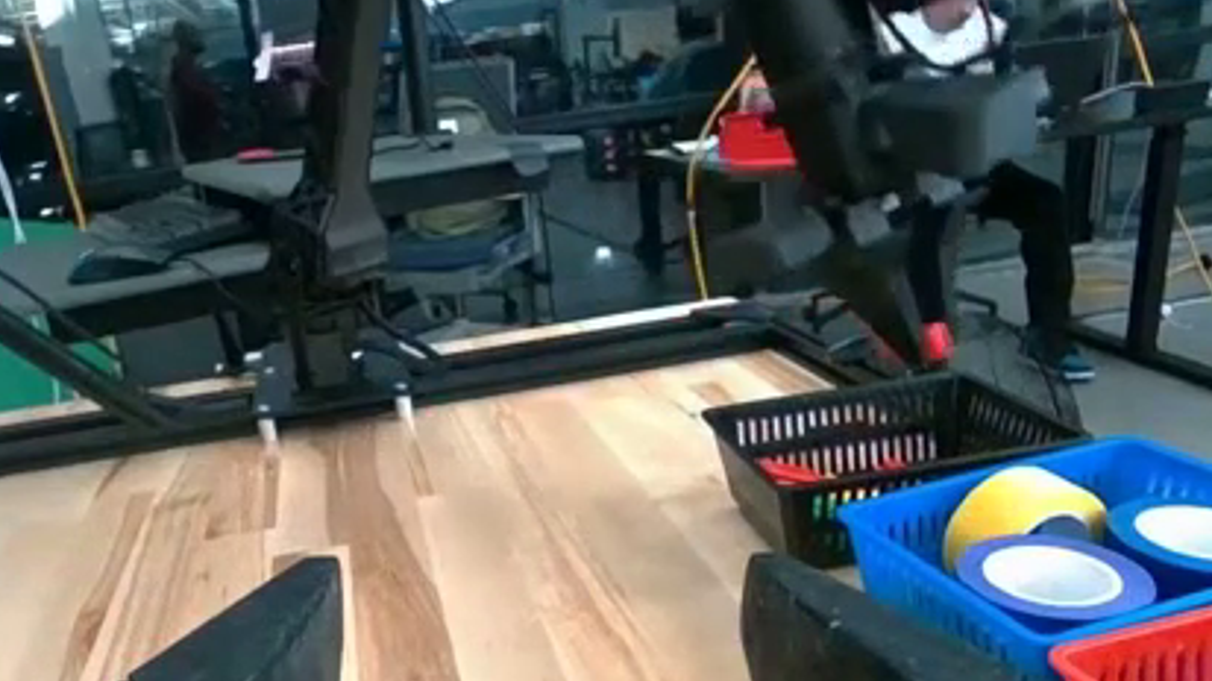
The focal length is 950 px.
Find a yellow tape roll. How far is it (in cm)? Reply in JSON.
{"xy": [1025, 500], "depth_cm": 38.0}
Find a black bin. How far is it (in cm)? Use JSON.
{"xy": [896, 432], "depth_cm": 53.5}
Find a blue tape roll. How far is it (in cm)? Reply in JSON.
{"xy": [1201, 547], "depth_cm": 34.5}
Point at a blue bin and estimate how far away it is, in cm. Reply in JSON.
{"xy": [1131, 471], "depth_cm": 41.7}
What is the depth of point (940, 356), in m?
0.476
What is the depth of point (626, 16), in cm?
348.5
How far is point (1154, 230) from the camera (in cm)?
293.7
